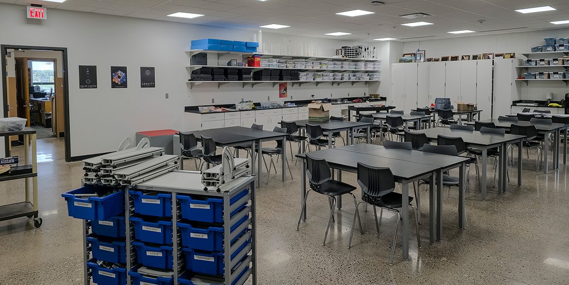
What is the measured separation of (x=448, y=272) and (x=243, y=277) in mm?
1692

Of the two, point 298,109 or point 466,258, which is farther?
point 298,109

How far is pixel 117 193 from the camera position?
285 centimetres

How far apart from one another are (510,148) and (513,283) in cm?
577

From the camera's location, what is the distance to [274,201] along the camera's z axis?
223 inches

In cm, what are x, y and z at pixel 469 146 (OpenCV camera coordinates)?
(241, 5, 563)

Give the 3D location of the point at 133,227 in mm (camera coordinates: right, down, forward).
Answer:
(-1034, 583, 2965)

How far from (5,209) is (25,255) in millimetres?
1083

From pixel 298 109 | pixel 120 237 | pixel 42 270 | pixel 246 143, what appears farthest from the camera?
pixel 298 109

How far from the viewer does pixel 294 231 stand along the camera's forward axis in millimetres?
4539

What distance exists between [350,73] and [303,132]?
5.52 meters

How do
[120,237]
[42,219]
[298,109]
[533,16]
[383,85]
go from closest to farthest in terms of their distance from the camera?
[120,237], [42,219], [533,16], [298,109], [383,85]

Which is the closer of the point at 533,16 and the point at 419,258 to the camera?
the point at 419,258

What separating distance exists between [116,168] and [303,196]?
2.37 m

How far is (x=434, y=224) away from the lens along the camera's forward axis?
412 centimetres

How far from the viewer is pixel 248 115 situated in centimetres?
1056

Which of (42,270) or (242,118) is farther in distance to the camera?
(242,118)

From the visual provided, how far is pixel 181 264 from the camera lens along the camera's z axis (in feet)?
9.55

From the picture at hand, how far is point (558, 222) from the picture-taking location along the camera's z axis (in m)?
4.70

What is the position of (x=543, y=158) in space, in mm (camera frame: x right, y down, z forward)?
(4866, 307, 8133)

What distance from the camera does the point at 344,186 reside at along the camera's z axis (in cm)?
449

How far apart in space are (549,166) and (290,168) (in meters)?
4.53

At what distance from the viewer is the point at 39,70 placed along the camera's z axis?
15.9 metres
